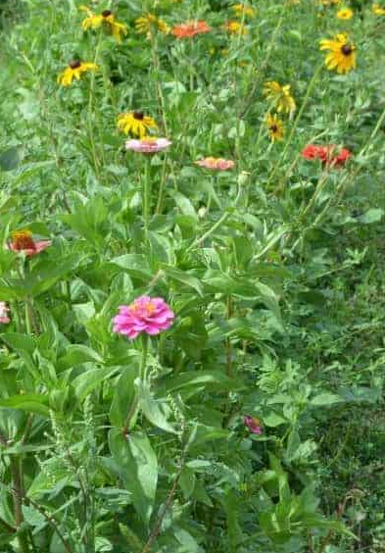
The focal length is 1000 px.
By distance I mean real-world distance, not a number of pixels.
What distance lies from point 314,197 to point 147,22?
1089mm

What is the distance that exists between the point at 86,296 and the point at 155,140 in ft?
1.36

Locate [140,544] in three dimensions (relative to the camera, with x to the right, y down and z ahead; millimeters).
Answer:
(-88, 451, 1688)

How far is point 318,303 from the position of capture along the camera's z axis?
3.28 metres

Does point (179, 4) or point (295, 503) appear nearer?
point (295, 503)

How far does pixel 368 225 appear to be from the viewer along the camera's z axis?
399 cm

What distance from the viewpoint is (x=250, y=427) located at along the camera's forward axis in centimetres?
232

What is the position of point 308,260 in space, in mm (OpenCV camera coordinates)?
(380, -53, 3298)

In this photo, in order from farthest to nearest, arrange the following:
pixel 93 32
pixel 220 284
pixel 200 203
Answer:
pixel 93 32 > pixel 200 203 > pixel 220 284

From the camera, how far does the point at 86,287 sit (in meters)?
2.14

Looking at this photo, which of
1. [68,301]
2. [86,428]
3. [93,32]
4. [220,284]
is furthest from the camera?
[93,32]

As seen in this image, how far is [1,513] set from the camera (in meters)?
1.85

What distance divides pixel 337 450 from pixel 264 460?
26 centimetres

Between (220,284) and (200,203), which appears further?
(200,203)

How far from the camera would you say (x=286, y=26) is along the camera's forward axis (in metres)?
4.60

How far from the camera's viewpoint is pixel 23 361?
1781 millimetres

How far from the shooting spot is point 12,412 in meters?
1.81

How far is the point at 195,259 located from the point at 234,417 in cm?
41

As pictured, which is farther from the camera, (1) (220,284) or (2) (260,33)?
(2) (260,33)

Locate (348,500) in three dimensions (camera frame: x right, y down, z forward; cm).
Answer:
(41, 59, 265)

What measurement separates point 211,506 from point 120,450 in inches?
12.9

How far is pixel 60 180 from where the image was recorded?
290 centimetres

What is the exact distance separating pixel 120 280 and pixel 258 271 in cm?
29
